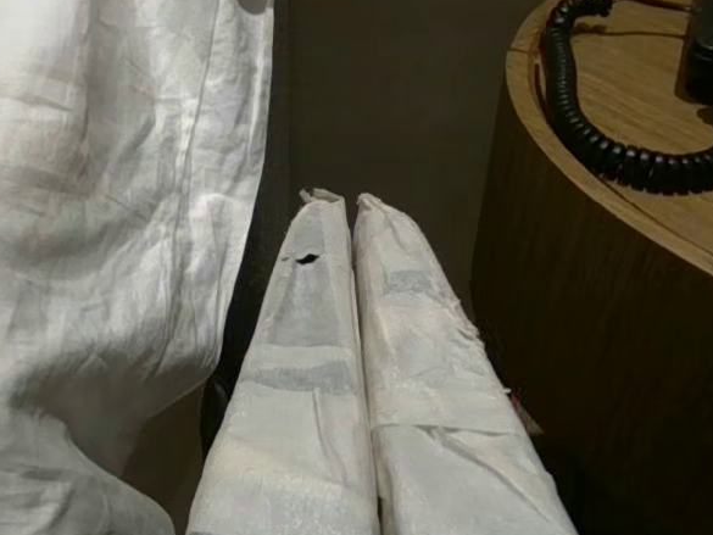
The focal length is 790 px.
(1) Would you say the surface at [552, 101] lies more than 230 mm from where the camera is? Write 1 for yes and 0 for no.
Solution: 1
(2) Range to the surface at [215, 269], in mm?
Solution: 375
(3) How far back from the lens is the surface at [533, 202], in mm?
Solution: 411
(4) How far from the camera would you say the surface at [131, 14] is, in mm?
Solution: 379
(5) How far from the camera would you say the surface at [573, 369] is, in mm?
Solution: 421
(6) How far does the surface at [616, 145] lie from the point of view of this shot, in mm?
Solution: 384
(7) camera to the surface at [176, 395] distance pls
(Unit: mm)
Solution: 357
